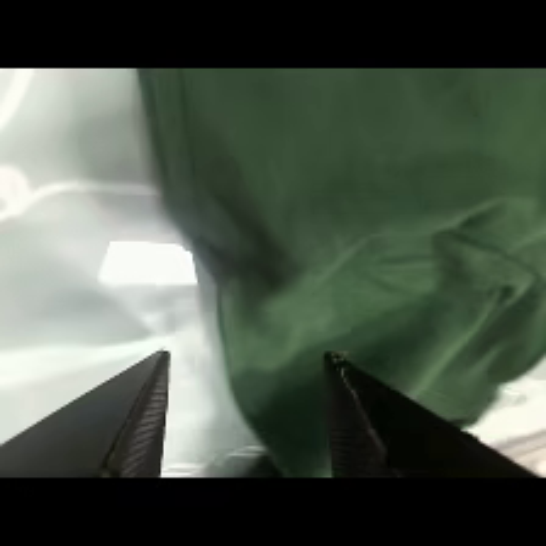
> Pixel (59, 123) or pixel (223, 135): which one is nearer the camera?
pixel (59, 123)
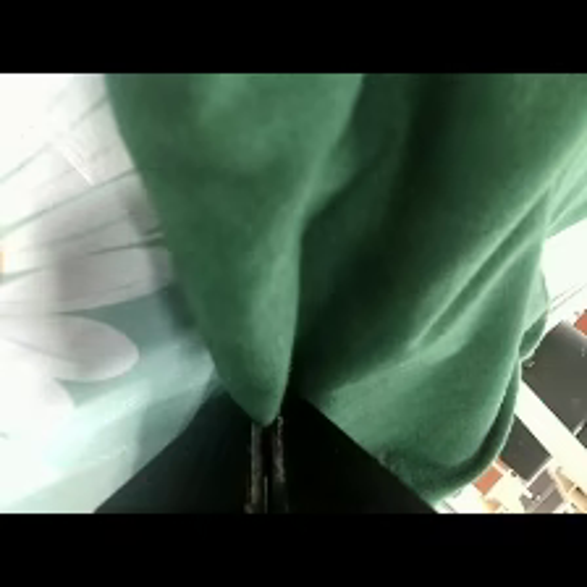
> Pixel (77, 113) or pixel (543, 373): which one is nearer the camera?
pixel (77, 113)
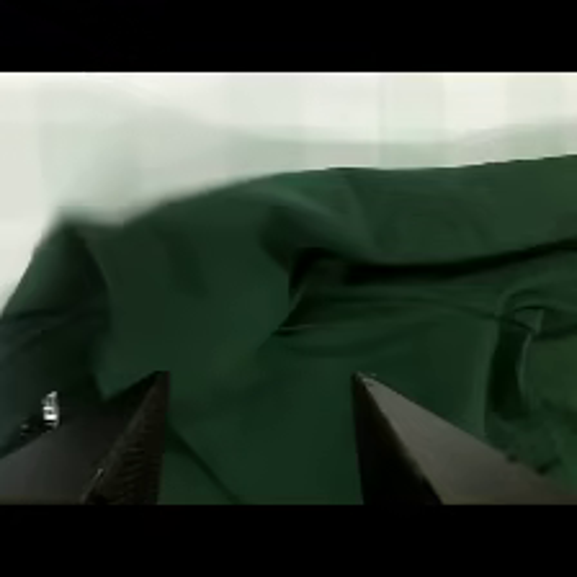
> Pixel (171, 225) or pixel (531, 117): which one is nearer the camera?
pixel (171, 225)
